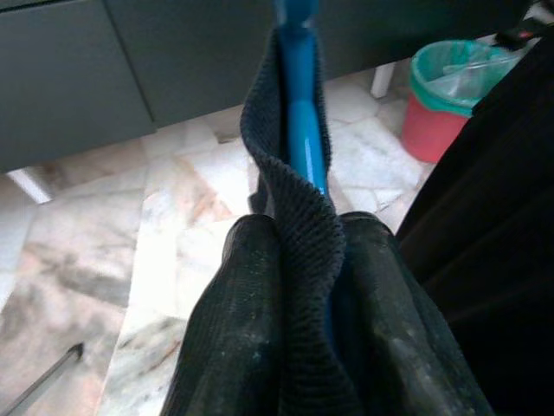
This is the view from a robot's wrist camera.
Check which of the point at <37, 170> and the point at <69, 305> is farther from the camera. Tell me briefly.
The point at <37, 170> sits farther back.

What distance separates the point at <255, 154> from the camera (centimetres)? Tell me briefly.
8.2 centimetres.

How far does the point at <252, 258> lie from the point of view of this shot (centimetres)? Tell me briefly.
About 6.8 centimetres from the camera.

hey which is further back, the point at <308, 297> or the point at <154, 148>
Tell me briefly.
The point at <154, 148> sits farther back.

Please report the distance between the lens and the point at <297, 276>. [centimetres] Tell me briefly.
About 6.7 centimetres from the camera.

